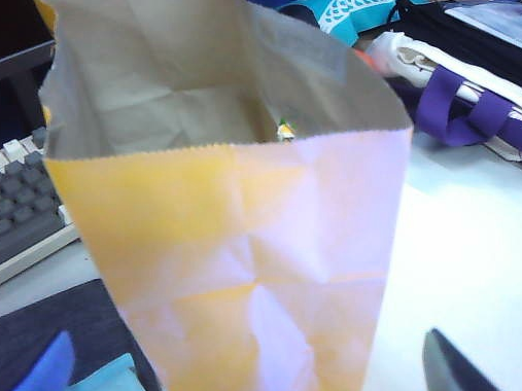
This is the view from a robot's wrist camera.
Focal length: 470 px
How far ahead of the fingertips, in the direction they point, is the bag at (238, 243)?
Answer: 0.048 metres
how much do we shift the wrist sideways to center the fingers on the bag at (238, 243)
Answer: left: 0.007 metres
